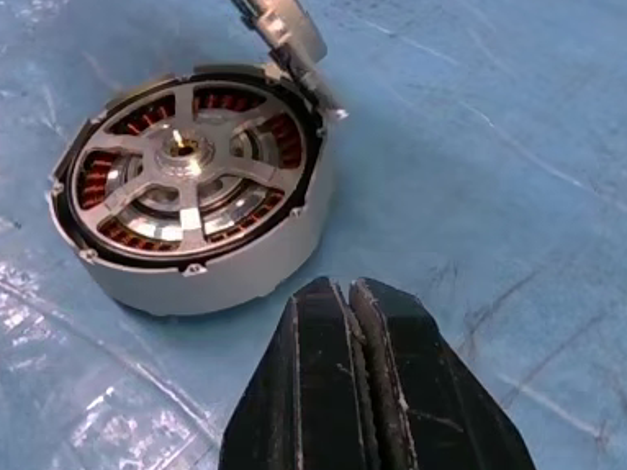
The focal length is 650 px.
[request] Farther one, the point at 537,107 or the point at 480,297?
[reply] point at 537,107
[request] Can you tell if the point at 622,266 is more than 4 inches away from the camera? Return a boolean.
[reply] True
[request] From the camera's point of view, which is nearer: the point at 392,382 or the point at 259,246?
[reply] point at 392,382
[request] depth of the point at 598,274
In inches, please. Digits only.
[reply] 8.0
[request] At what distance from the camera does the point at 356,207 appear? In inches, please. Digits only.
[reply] 9.2
